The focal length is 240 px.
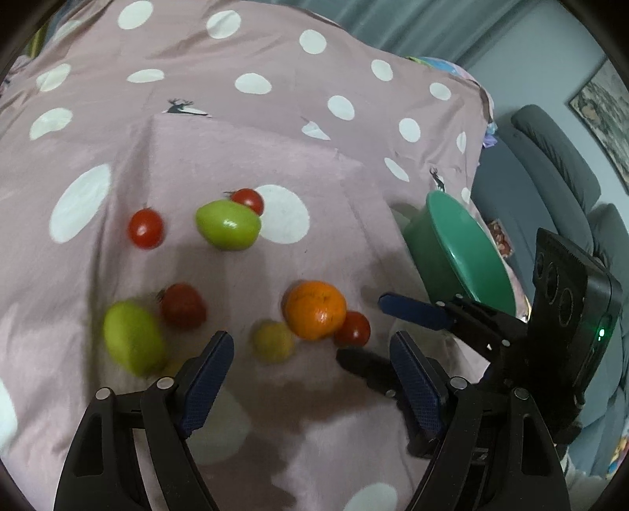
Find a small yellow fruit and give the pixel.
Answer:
(273, 340)

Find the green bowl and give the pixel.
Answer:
[456, 251]

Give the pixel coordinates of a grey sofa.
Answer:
(558, 165)

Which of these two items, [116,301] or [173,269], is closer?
[116,301]

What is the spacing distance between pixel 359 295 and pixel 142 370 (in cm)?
18.1

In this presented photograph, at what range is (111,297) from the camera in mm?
112

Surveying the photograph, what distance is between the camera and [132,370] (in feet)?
0.300

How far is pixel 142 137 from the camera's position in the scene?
0.155 m

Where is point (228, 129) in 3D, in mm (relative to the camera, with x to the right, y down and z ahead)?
(-89, -146, 214)

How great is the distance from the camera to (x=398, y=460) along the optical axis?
0.145 metres

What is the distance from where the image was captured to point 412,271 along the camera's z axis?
0.233 meters

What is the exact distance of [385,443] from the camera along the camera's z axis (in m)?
0.146

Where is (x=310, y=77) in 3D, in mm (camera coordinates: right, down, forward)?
(-5, -400, 392)

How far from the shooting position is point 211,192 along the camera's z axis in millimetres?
197

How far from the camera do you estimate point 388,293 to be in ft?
0.591

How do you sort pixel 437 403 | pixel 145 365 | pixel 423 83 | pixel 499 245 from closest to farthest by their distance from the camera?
pixel 437 403, pixel 145 365, pixel 423 83, pixel 499 245

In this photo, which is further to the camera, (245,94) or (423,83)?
(423,83)

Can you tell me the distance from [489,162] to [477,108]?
0.234 metres

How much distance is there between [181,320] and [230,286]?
0.167 feet

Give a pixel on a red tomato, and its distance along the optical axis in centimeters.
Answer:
(352, 328), 17.5 centimeters

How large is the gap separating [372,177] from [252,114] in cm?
19.8
